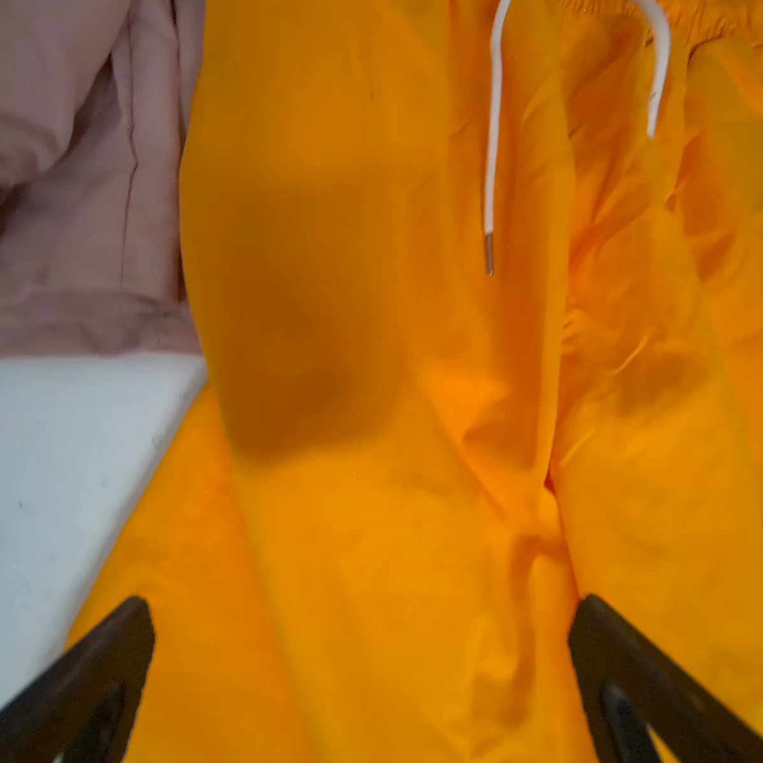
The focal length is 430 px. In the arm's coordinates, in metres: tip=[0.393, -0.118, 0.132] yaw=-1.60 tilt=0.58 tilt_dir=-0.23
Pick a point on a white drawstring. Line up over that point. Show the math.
White drawstring: at (660, 59)
Spot straight below the gripper: (328, 523)
Offset right in the picture ~ 0.163 m
Offset up in the picture ~ 0.204 m
Picture right, in the arm's axes = (cos(yaw), sin(yaw)) = (cos(-1.60), sin(-1.60)) = (-0.029, -1.000)
Picture up, in the arm's axes = (-sin(yaw), cos(yaw)) = (1.000, -0.029)
Move = offset right * picture right + offset up * picture up = 0.163 * (-0.029, -1.000) + 0.204 * (1.000, -0.029) = (0.199, -0.169) m
Target = tip + move = (0.393, -0.118) + (0.199, -0.169) = (0.592, -0.287) m
Distance to move = sqrt(0.199**2 + (-0.169)**2) = 0.261 m
Already lined up (within 0.02 m)? 0.261 >= 0.02, so no
